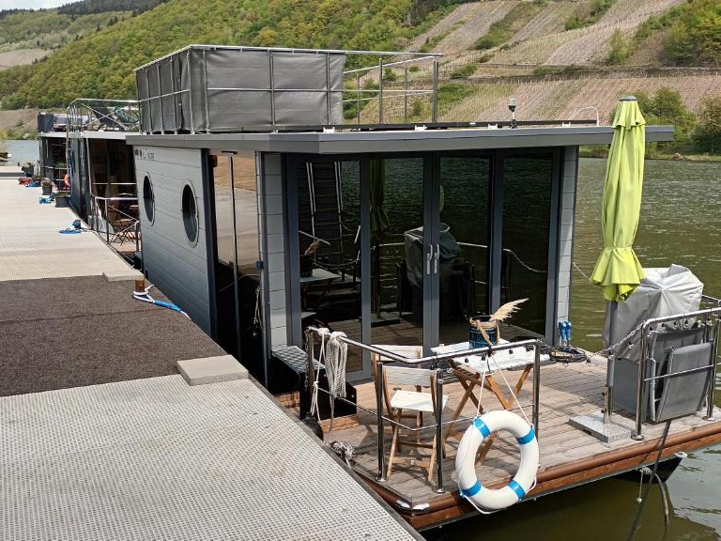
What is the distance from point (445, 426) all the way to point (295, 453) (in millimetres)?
1522

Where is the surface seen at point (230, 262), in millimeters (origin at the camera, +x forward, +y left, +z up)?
(7197, 1262, 78)

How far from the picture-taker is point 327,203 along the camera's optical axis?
6310 mm

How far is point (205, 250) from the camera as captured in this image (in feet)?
25.4

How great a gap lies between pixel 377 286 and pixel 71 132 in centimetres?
1413

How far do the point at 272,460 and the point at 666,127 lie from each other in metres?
5.03

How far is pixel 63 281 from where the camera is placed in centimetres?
856

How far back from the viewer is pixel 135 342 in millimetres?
6027

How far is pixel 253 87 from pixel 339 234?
3270 millimetres

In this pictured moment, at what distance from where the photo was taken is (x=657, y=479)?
228 inches

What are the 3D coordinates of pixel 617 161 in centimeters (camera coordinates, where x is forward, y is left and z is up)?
(564, -192, 82)

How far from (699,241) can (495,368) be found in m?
16.7

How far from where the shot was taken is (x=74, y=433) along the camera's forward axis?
4174mm

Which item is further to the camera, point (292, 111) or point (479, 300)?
point (292, 111)

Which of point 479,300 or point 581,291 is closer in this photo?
point 479,300

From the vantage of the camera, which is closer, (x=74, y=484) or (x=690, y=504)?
(x=74, y=484)

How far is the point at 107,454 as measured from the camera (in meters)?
3.91

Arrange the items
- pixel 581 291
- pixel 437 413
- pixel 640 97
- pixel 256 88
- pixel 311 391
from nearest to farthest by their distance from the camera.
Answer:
pixel 437 413 → pixel 311 391 → pixel 256 88 → pixel 581 291 → pixel 640 97

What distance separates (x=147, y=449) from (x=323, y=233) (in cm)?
294

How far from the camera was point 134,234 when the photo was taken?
45.3 feet

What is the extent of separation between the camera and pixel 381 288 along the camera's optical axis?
6750mm

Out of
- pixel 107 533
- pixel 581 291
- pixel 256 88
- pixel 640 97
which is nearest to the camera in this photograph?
pixel 107 533

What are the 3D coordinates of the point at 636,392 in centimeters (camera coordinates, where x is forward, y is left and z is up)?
(546, -199, -88)
